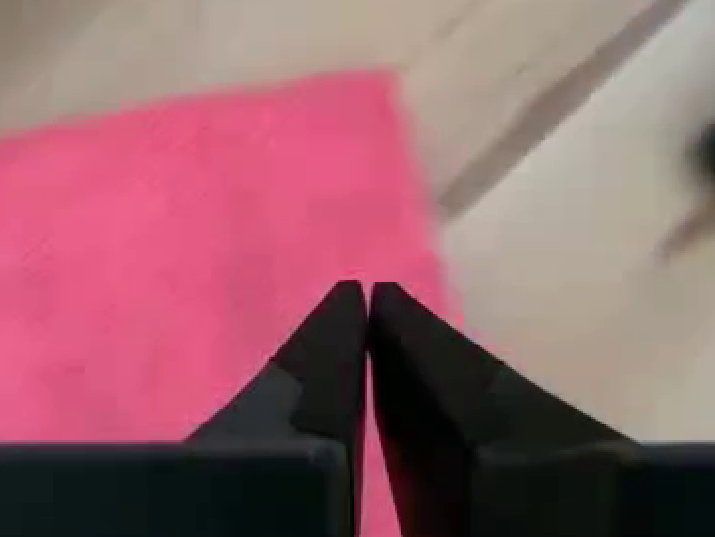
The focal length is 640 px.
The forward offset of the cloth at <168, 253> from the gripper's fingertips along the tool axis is 93 millimeters.
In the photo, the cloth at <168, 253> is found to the left of the gripper.
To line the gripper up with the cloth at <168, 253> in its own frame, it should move 57 millimeters left and 31 millimeters down.
